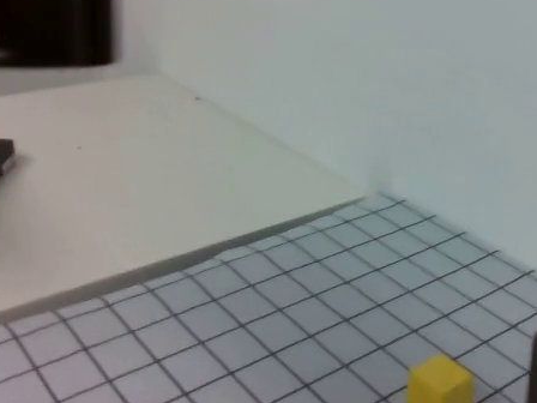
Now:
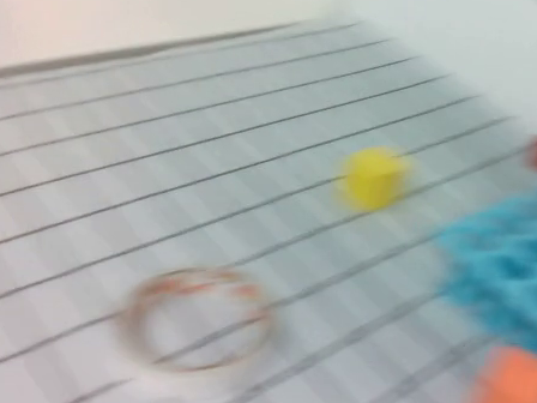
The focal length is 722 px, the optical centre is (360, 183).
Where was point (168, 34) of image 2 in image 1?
[222, 235]
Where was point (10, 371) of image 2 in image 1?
out of view
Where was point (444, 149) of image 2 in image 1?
[507, 338]
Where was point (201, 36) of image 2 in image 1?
[254, 233]
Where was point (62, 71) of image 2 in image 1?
[121, 292]
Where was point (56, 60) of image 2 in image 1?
[116, 280]
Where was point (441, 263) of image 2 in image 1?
out of view
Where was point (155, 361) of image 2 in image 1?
out of view
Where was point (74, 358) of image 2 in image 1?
out of view
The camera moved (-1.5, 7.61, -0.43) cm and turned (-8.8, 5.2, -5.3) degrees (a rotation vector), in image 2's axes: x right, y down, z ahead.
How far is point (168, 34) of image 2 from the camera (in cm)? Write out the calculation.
Match in image 1: (222, 235)
Lens distortion: small
Corrected for the turn = (222, 235) rotated by (8.8, -5.2, 5.3) degrees = (153, 107)
Parallax in y = 107 - 34 = 73 px
Pixels from centre = 107 - 183 = -76 px
Depth = (focal length × move down - pixels from centre × move ahead) / parallax = (722 × 7.61 - (-76) × (-0.43)) / 73 = (5494.42 - 32.68) / 73 = 5461.74 / 73 = 74.8 cm
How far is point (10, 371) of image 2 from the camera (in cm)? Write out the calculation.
Match in image 1: out of view, so can't triangulate
Depth by eye ≈ 38.7 cm
